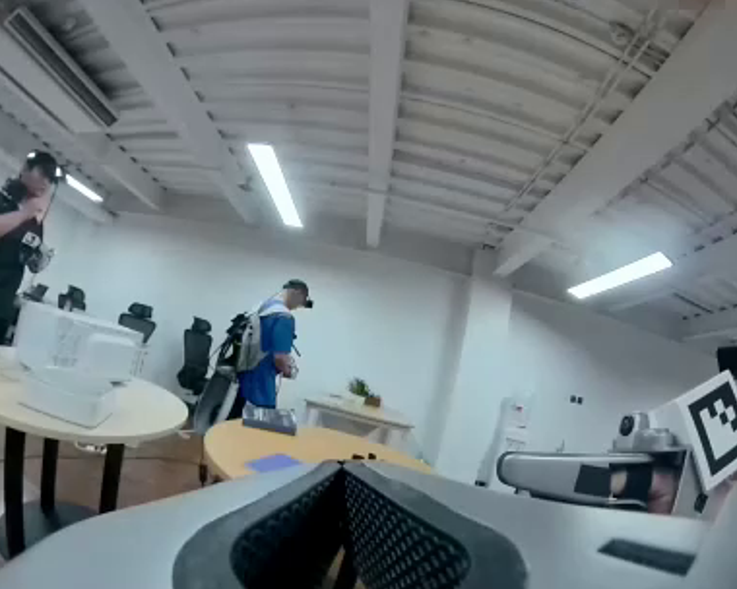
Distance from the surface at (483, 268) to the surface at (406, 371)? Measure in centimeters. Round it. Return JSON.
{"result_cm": 160}

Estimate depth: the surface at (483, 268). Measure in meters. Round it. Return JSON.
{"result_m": 3.60}

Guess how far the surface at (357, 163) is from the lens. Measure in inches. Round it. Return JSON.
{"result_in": 110}

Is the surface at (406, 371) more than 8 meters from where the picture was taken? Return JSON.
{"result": false}

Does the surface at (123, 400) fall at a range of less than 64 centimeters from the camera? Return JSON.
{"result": false}

